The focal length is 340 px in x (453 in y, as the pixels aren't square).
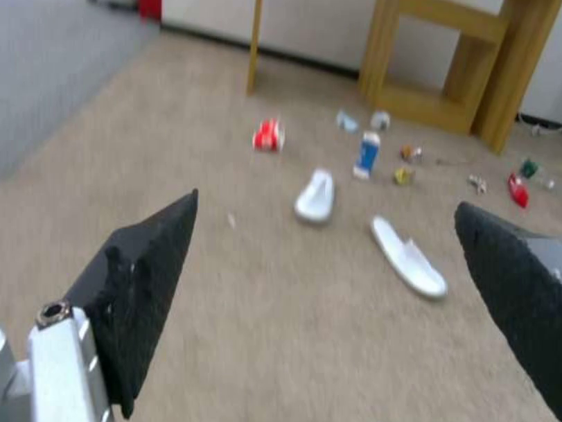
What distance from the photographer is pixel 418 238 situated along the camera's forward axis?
102.5 centimetres

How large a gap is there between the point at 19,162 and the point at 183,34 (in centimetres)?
134.5

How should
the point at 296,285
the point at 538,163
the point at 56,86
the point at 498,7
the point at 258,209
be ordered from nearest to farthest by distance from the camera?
the point at 296,285 → the point at 258,209 → the point at 56,86 → the point at 538,163 → the point at 498,7

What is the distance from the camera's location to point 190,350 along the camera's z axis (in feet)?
2.057

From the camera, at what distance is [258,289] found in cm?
76.2

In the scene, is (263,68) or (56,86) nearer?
(56,86)

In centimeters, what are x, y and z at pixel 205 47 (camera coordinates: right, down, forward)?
(-43.6, -71.2, 197.2)

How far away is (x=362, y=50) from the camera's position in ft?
6.931

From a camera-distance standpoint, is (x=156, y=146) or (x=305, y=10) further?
(x=305, y=10)

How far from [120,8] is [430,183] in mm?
2032

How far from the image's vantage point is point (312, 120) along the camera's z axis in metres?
1.516

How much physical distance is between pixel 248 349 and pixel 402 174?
85.7 cm

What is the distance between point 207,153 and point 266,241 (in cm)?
38.3

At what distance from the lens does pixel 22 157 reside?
0.934m

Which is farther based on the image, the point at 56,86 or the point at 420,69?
the point at 420,69

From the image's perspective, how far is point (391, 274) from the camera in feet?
2.903

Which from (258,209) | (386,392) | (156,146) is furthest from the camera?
(156,146)

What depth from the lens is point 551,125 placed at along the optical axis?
233.4cm

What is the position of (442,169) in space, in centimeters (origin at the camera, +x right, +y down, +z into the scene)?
(71.0, -13.7, 143.5)

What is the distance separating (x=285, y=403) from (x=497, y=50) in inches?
69.25

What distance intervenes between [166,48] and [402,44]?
4.658ft

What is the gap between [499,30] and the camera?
1.611 m

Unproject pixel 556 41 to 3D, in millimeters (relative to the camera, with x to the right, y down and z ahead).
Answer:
(1834, -844, 2115)
